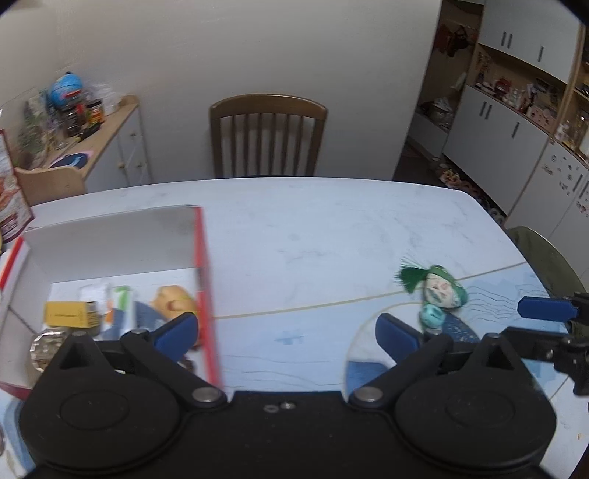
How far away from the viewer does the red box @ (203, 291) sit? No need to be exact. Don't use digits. Twenty-four centimetres.
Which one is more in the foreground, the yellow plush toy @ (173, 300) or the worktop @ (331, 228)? The yellow plush toy.
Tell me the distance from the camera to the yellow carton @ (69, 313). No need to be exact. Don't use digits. Twenty-four centimetres.
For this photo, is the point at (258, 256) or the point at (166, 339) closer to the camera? The point at (166, 339).
